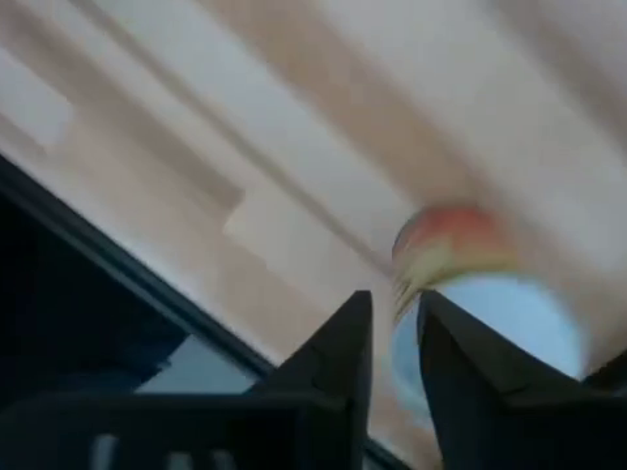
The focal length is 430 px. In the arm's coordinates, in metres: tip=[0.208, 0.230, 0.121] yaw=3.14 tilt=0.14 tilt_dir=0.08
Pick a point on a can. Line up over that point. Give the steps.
Can: pixel (525, 312)
Going straight down, the gripper lands at: (408, 194)
Error right in the image ≈ 0.045 m
Error up in the image ≈ -0.024 m
Image right, in the arm's axes = (cos(yaw), sin(yaw)) = (cos(3.14), sin(3.14)) = (-1.000, 0.002)
Image up, in the arm's axes = (-sin(yaw), cos(yaw)) = (-0.002, -1.000)
Move = error right × image right + error up × image up = 0.045 × (-1.000, 0.002) + (-0.024) × (-0.002, -1.000) = (-0.045, 0.024) m
New position = tip + move = (0.208, 0.230) + (-0.045, 0.024) = (0.163, 0.254) m
Distance to move = √((-0.045)² + 0.024²) = 0.051 m
Lined up before the move (within 0.02 m)? 0.051 ≥ 0.02, so no
